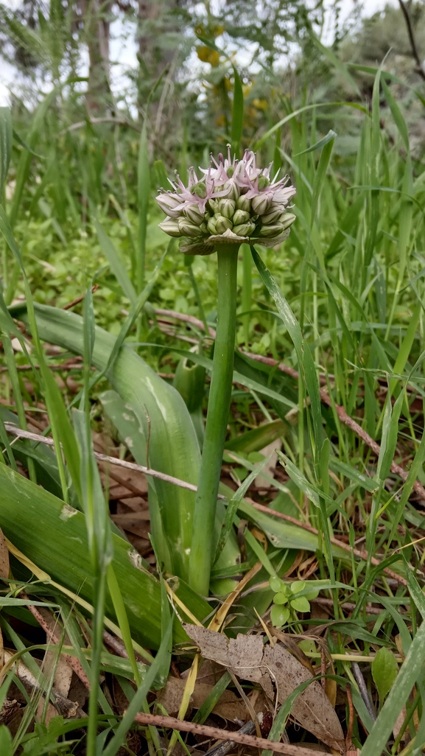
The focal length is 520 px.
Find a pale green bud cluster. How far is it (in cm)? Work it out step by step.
Pixel: (227, 206)
Edges: (166, 212), (292, 196)
Size in pixels = √((292 − 166)² + (212 − 196)²) = 127 px
Real size ≈ 4.8 cm
Depth = focal length × real size ÷ size in pixels = 520 × 4.8 ÷ 127 = 19.7 cm
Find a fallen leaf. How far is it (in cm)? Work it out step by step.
Pixel: (199, 697)
Edges: (161, 692), (246, 709)
Size in pixels = √((246 − 161)² + (709 − 692)²) = 87 px
Real size ≈ 3.3 cm
Depth = focal length × real size ÷ size in pixels = 520 × 3.3 ÷ 87 = 19.7 cm
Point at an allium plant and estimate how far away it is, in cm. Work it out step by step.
Pixel: (223, 232)
Edges: (199, 592), (229, 150)
Size in pixels = √((229 − 199)² + (592 − 150)²) = 443 px
Real size ≈ 17.0 cm
Depth = focal length × real size ÷ size in pixels = 520 × 17.0 ÷ 443 = 20.0 cm
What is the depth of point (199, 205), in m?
0.194
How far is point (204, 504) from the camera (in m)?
0.216
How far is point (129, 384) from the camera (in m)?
0.269
